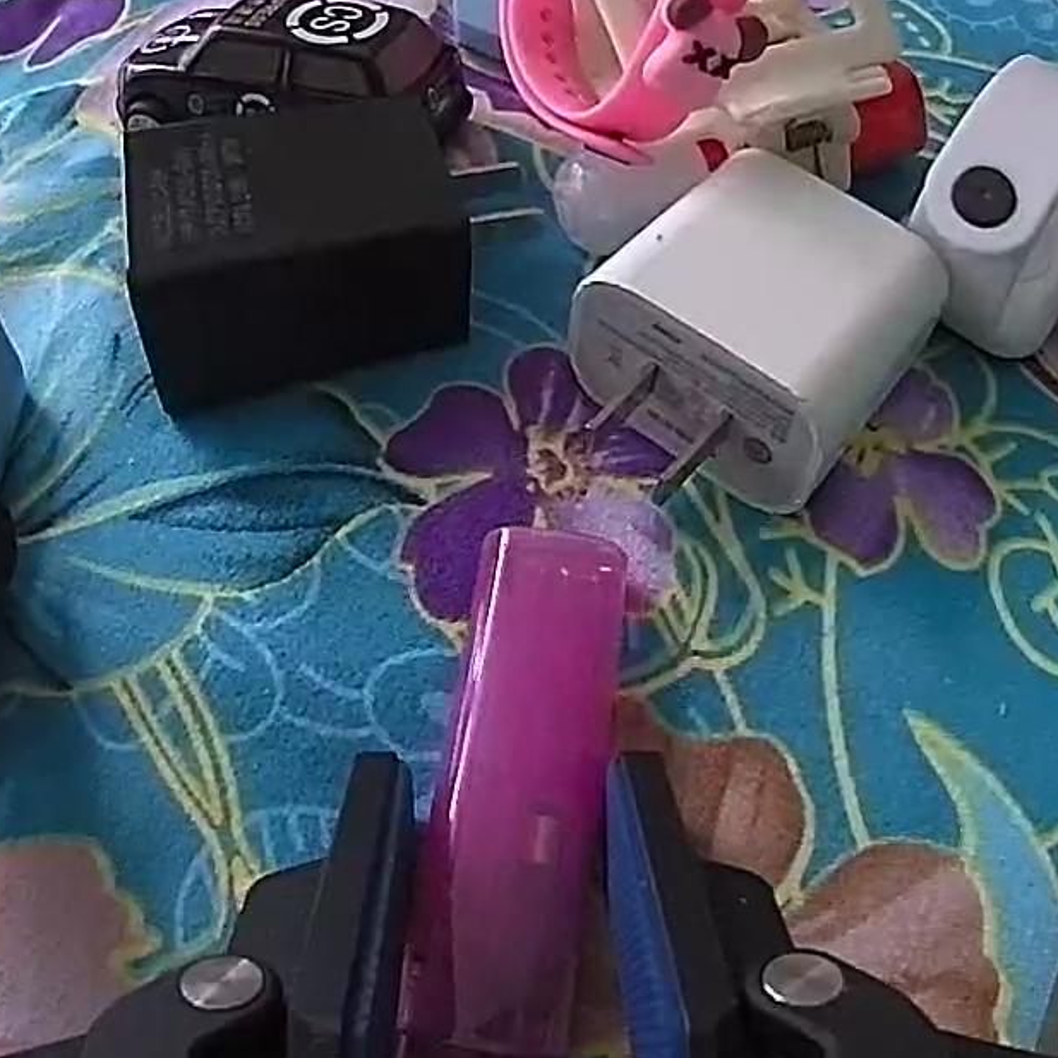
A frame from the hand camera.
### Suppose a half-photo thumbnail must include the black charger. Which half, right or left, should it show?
left

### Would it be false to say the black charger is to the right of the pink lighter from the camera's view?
yes

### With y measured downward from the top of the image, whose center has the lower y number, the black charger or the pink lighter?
the black charger

